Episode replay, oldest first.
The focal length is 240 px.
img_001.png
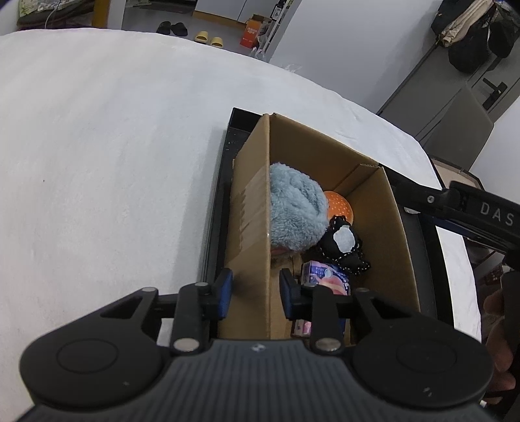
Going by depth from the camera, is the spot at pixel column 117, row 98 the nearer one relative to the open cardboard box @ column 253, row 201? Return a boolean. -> False
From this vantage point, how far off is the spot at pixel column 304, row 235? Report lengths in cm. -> Approximately 19.7 cm
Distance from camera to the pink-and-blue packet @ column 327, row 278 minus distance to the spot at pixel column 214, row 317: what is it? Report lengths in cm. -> Approximately 12.3 cm
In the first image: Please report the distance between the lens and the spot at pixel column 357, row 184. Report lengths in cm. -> Approximately 28.0 cm
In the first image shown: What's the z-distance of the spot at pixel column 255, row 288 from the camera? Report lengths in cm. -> Approximately 13.5 cm
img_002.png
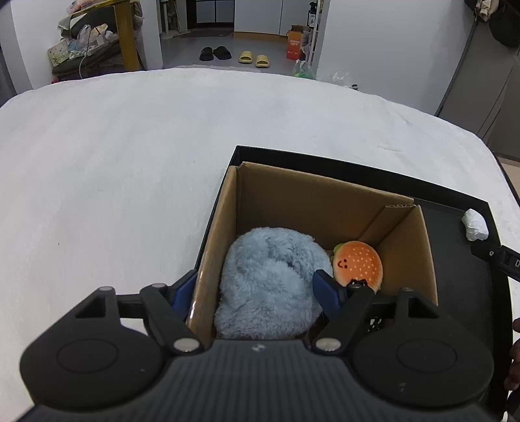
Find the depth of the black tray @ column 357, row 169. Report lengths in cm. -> Approximately 28.1 cm
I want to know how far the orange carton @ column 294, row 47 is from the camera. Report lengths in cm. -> Approximately 160.9 cm
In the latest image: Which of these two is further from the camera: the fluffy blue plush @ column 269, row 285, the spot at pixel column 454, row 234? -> The spot at pixel column 454, row 234
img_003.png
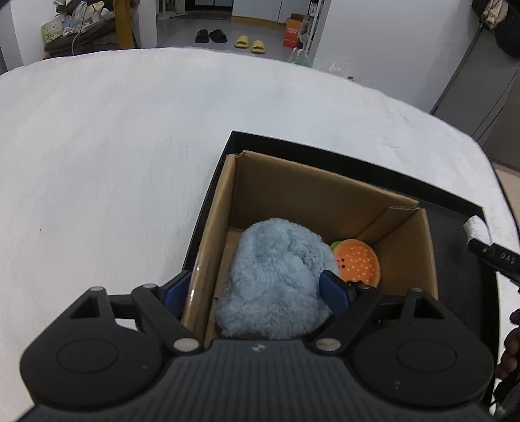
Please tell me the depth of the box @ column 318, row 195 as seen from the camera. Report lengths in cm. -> Approximately 17.2 cm
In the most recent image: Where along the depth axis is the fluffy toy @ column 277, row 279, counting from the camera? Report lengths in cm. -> Approximately 13.6 cm
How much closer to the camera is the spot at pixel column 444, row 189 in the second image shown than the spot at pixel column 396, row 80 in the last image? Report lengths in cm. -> 90.4 cm
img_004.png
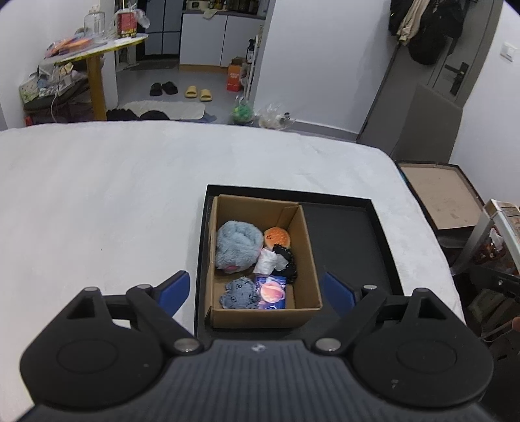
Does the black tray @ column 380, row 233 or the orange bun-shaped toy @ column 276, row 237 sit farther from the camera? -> The black tray
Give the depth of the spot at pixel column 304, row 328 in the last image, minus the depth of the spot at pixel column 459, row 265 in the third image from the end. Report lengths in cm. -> 14.4 cm
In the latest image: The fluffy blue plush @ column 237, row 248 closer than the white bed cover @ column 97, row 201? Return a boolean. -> True
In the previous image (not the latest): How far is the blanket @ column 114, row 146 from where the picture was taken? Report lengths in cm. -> Approximately 28.2 cm
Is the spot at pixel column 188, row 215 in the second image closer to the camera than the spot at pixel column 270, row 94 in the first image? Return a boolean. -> True
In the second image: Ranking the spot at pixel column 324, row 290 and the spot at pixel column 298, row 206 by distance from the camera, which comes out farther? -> The spot at pixel column 298, row 206
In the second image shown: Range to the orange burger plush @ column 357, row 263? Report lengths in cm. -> Approximately 19.7 cm
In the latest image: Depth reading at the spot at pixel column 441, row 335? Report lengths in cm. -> Approximately 5.3 cm
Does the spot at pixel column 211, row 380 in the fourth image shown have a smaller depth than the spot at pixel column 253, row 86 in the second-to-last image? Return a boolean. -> True
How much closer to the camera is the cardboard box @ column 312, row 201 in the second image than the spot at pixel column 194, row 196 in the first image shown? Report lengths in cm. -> 7.4 cm
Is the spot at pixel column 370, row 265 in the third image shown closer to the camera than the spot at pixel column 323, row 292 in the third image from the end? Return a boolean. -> False
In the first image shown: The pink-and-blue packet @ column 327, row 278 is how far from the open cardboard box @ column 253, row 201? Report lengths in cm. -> Approximately 10.7 cm
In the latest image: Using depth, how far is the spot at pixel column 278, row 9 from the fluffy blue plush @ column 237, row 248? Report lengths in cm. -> Approximately 148.8 cm
